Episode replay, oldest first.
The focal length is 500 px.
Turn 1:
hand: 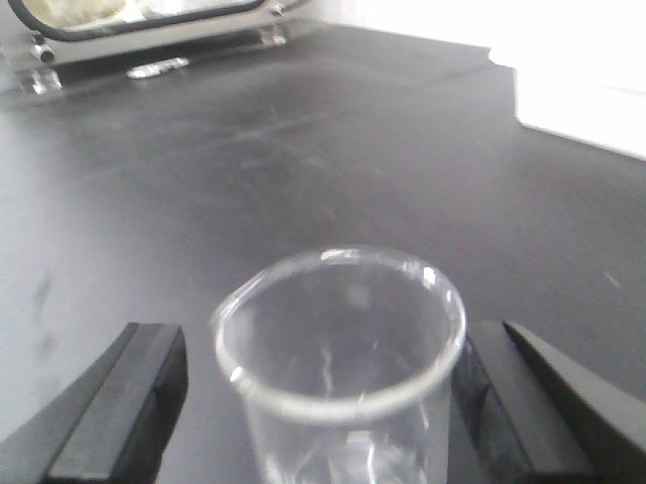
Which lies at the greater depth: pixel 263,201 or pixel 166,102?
pixel 166,102
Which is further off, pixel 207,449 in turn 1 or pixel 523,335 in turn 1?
pixel 207,449 in turn 1
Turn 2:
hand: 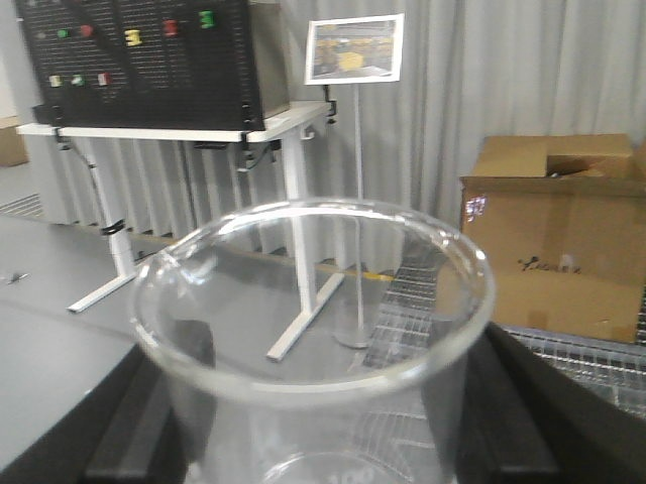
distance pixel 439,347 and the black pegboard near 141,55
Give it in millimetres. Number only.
1779
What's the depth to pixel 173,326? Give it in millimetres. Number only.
99
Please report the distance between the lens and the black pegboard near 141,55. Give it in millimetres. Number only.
1653
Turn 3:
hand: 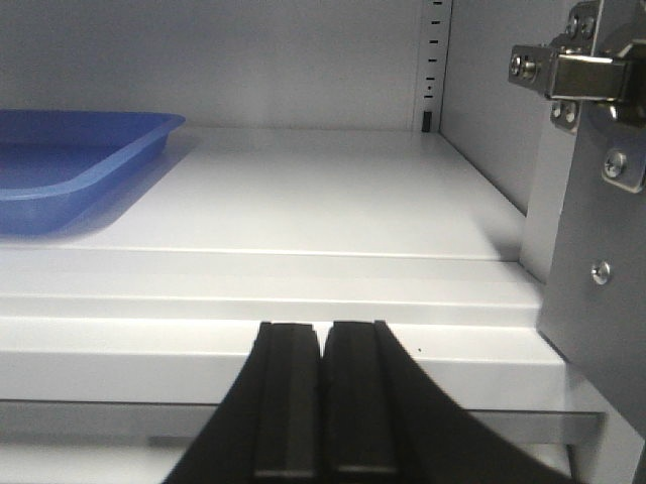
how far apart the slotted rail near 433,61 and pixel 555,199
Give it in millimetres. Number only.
388
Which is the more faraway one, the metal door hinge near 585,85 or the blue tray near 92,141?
blue tray
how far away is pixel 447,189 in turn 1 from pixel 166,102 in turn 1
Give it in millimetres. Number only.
391
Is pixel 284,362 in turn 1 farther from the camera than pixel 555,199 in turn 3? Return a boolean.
False
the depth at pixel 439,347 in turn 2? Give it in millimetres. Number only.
87
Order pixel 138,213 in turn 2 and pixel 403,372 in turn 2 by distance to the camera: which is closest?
pixel 403,372 in turn 2
